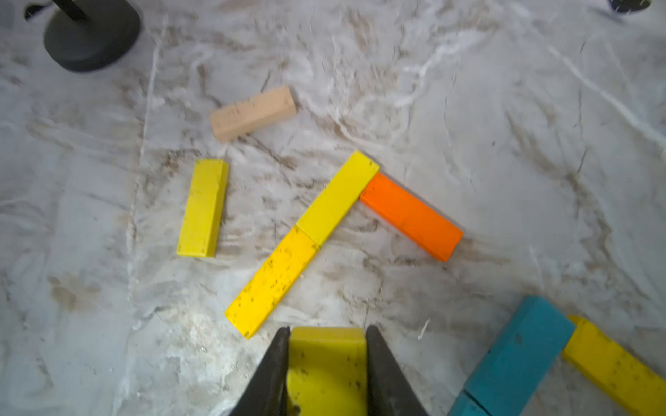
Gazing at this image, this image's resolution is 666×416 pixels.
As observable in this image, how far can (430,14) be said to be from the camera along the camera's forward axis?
0.288 meters

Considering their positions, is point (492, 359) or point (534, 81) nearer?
point (492, 359)

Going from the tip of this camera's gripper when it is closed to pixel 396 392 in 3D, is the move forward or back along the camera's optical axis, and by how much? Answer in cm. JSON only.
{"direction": "back", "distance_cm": 3.2}

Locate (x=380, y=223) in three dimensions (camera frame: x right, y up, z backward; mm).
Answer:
(50, -15, -220)

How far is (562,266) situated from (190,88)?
41.4 centimetres

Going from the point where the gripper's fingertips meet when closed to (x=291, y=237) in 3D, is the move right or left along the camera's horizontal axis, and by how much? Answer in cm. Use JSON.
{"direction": "left", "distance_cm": 3.3}

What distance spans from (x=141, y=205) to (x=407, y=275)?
27.1 cm

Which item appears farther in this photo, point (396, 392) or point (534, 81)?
point (534, 81)

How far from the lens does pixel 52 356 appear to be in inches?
8.04

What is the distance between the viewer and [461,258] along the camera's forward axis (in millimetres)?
207

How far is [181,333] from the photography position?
203mm

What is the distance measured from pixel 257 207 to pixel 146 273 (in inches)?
4.60

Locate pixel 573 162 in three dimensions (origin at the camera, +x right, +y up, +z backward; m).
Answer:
(0.238, 0.040, -0.226)

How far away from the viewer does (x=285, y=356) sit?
8.2cm

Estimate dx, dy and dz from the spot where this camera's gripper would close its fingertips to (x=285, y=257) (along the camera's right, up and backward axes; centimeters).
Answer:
(-3.7, 1.0, -10.6)

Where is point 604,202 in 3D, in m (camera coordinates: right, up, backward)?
(0.254, 0.003, -0.214)

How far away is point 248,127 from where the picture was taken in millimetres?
246

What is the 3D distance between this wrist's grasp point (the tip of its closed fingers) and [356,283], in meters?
0.114

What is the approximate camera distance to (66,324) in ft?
0.693

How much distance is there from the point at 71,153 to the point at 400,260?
0.372m

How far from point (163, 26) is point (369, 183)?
33.9 cm

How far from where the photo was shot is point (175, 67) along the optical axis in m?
0.287

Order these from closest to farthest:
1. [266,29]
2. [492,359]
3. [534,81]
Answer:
1. [492,359]
2. [534,81]
3. [266,29]

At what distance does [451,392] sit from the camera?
0.592ft

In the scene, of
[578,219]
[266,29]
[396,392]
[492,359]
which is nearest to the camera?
[396,392]

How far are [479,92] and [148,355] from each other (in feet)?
1.312

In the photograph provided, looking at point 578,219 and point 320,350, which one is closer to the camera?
point 320,350
